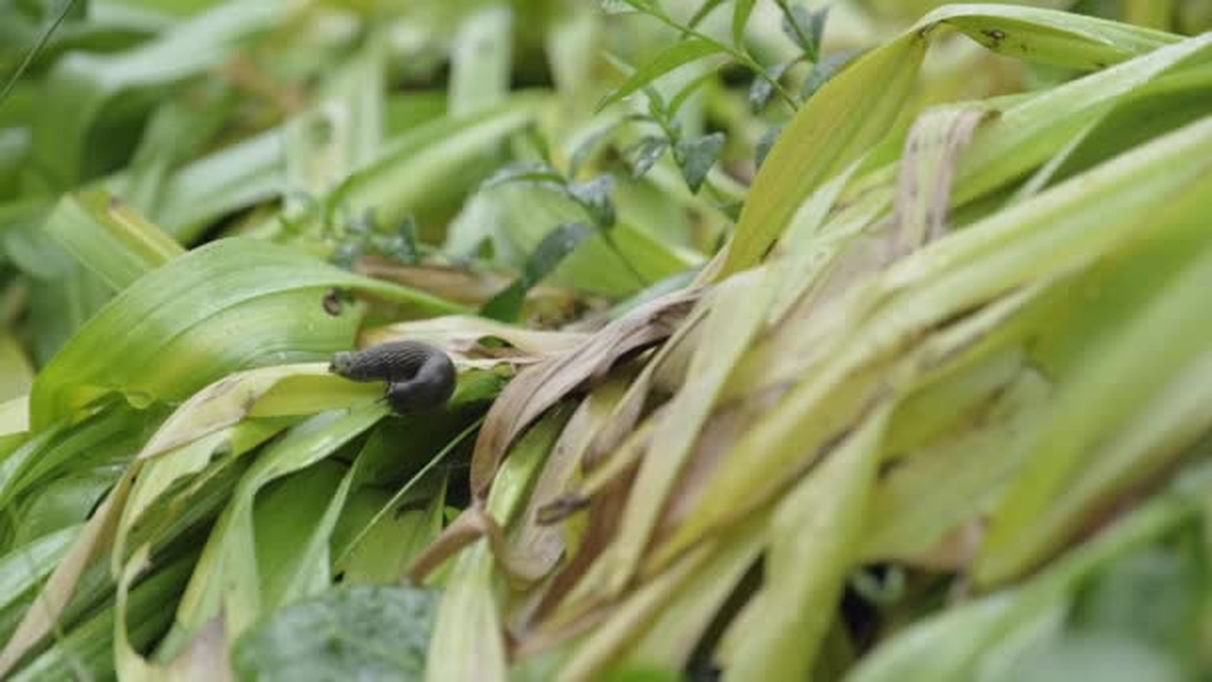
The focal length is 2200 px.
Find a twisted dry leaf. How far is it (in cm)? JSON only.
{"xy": [571, 377], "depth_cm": 68.3}
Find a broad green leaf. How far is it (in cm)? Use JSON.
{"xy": [206, 328], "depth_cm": 75.8}
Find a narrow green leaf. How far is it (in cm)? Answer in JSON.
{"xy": [110, 238], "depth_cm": 86.5}
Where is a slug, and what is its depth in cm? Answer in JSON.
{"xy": [403, 373], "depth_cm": 71.6}
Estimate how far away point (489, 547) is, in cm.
64.3
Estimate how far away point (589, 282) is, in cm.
91.1
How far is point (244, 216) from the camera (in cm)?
112.6
